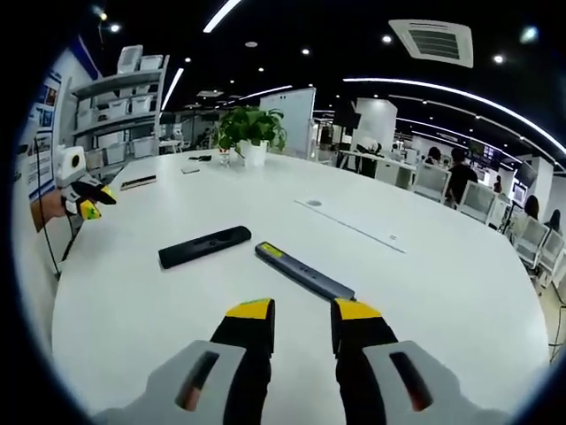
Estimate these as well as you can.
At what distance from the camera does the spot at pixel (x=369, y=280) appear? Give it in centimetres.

From the look of it, the spot at pixel (x=369, y=280) is 23 cm from the camera.

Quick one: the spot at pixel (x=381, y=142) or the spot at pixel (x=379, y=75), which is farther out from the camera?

Between the spot at pixel (x=379, y=75) and the spot at pixel (x=381, y=142), the greater distance from the camera belongs to the spot at pixel (x=381, y=142).

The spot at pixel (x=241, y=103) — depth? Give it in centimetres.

The spot at pixel (x=241, y=103) sits 507 cm from the camera.

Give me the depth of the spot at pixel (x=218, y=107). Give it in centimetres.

The z-distance from the camera to the spot at pixel (x=218, y=107) is 505 cm.

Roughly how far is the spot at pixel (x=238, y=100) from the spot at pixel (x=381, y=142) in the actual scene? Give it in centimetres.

The direct distance between the spot at pixel (x=238, y=100) and the spot at pixel (x=381, y=142) works out to 476 cm.

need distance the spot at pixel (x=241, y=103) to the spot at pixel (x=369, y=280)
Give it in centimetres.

The distance of the spot at pixel (x=241, y=103) from the spot at pixel (x=369, y=280) is about 647 cm.

